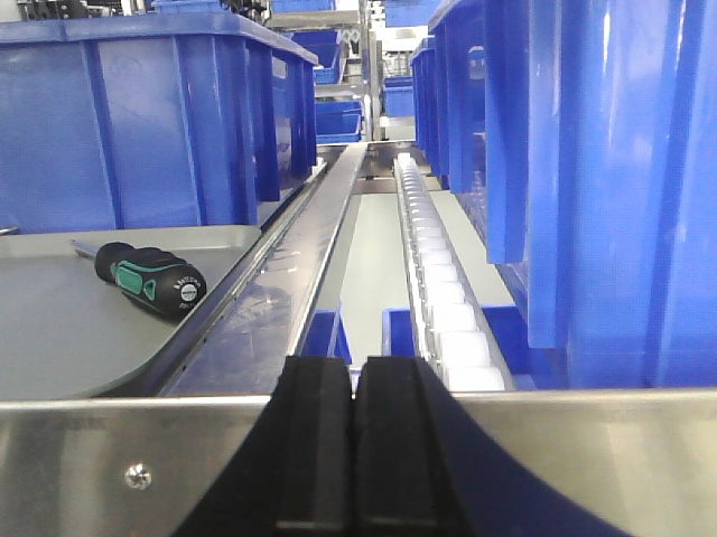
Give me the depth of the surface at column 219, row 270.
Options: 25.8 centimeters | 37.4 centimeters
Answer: 37.4 centimeters
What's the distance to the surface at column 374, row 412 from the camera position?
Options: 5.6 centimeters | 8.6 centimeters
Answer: 8.6 centimeters
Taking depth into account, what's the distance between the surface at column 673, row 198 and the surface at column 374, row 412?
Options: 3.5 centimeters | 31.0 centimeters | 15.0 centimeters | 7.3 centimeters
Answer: 15.0 centimeters
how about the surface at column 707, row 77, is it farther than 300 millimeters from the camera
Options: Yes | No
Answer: No
